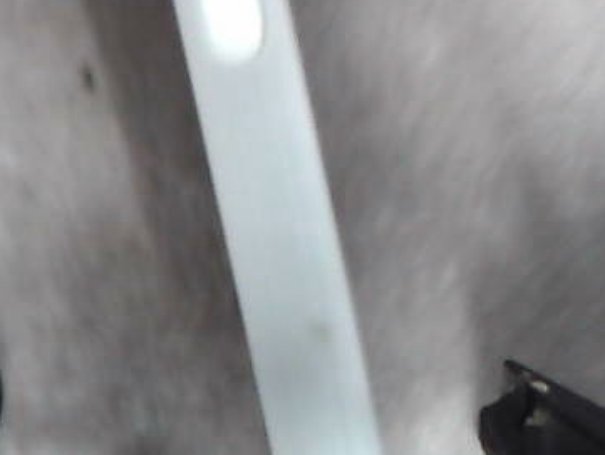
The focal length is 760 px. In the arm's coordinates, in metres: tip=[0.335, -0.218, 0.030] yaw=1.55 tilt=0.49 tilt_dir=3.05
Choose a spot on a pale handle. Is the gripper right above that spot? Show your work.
Pale handle: pixel (272, 254)
Going straight down, the gripper lands at: (253, 411)
Offset right in the picture ≈ 0.002 m
Offset up in the picture ≈ 0.026 m
Picture right, in the arm's axes = (cos(yaw), sin(yaw)) = (cos(1.55), sin(1.55)) = (0.021, 1.000)
Picture up, in the arm's axes = (-sin(yaw), cos(yaw)) = (-1.000, 0.021)
Move = offset right · picture right + offset up · picture up = 0.002 · (0.021, 1.000) + 0.026 · (-1.000, 0.021) = (-0.026, 0.003) m
Goal = tip + move = (0.335, -0.218) + (-0.026, 0.003) = (0.309, -0.215) m
Length of the move = √((-0.026)² + 0.003²) = 0.026 m
Lined up (within 0.02 m)? 0.026 ≥ 0.02, so no
